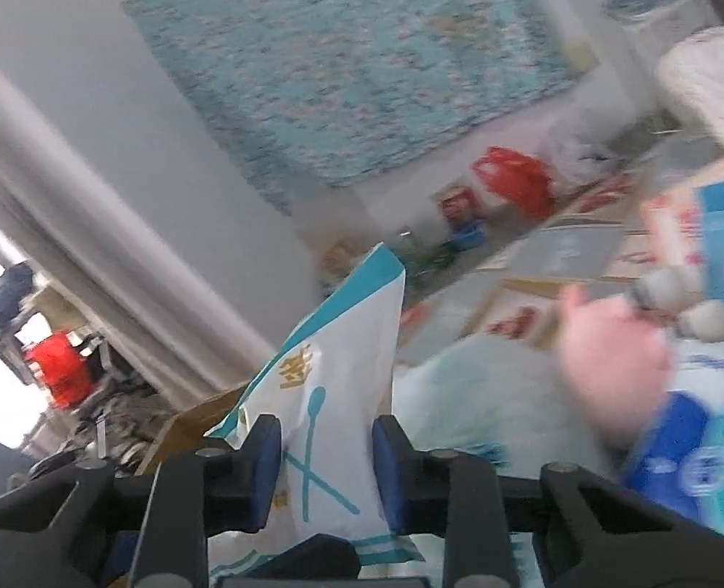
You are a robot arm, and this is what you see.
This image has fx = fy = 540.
- depth to point [163, 154]: 5.7 ft
- point [614, 124] depth from viewpoint: 5.3 ft
- distant one of point [483, 296], point [179, 183]: point [179, 183]
